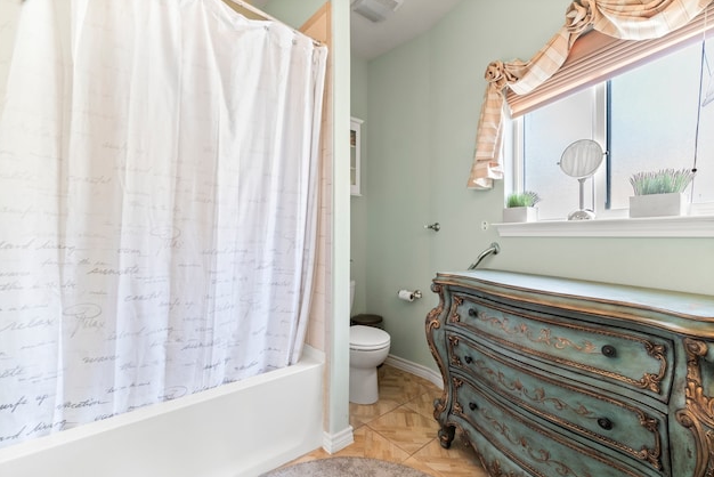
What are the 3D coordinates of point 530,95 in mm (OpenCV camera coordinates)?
(980, -807, 1724)

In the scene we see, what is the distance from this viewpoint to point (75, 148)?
3.38 feet

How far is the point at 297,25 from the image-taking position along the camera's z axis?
181cm

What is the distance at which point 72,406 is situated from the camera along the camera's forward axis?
106 centimetres

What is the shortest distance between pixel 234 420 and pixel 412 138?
215cm

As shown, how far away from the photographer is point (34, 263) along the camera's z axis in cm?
97

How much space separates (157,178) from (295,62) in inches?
34.1

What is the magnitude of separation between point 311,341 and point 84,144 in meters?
1.27

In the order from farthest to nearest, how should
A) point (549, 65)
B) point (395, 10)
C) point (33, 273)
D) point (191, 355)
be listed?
point (395, 10)
point (549, 65)
point (191, 355)
point (33, 273)

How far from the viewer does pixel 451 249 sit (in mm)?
2141

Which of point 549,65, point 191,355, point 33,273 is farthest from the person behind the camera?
point 549,65

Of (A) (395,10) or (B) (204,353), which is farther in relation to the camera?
(A) (395,10)

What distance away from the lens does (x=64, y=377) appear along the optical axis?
3.40ft

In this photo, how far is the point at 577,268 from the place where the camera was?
1.48m

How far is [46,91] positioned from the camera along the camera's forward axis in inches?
38.3

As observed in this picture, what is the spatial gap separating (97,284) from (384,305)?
1.98 meters

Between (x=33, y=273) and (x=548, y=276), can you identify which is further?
(x=548, y=276)

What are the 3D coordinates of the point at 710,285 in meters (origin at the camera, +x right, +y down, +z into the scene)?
(1.28, 0.17, 1.11)

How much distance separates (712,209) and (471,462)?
4.79ft

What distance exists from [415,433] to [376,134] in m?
2.25

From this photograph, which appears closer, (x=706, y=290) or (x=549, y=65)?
(x=706, y=290)

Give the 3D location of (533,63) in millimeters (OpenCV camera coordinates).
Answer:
(911, -906, 1581)

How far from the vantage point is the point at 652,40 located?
4.16 ft
